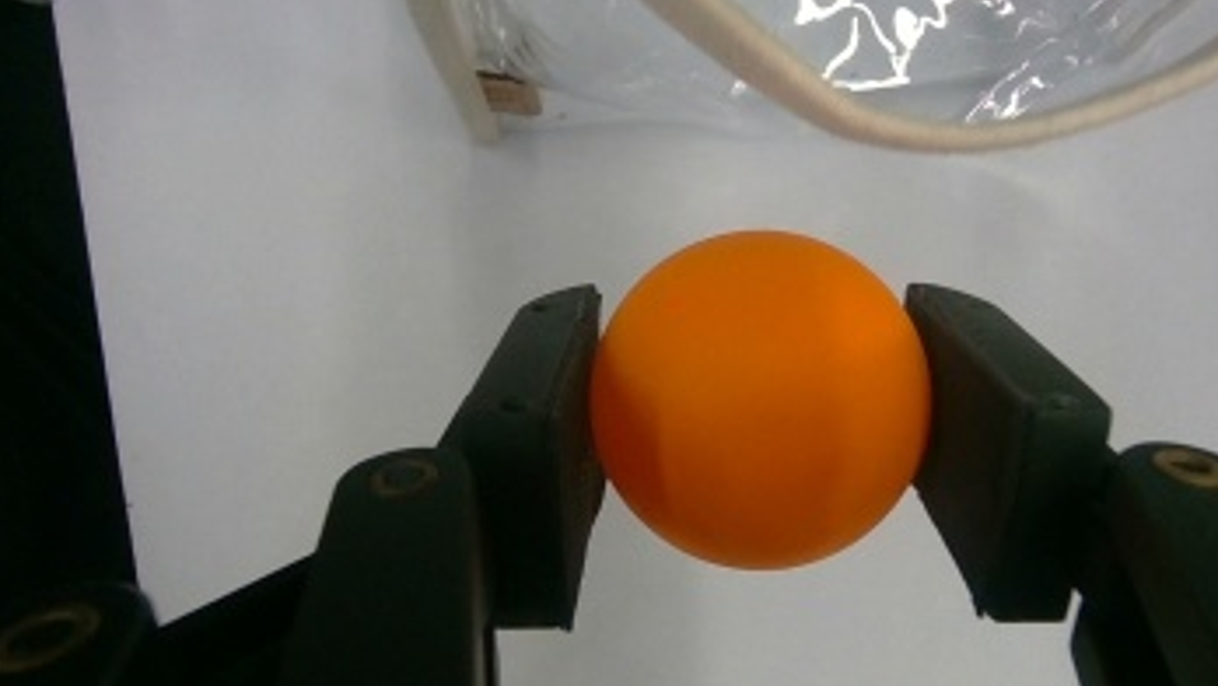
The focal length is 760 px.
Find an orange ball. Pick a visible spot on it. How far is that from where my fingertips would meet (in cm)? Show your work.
Where the fingertips would meet: at (758, 408), depth ≈ 11.2 cm
Orange ball: at (757, 369), depth ≈ 8.5 cm
Ahead = object depth - fingertip depth = 8.5 - 11.2 = -2.7 cm
Right of the fingertips ≈ -0.2 cm
Down from the fingertips ≈ -0.6 cm
Straight-line distance = sqrt(ahead^2 + right^2 + down^2) = sqrt((-2.7)^2 + (-0.2)^2 + (-0.6)^2) = 2.8 cm
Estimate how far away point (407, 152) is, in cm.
29.3
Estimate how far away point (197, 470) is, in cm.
30.9
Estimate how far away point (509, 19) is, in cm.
28.8
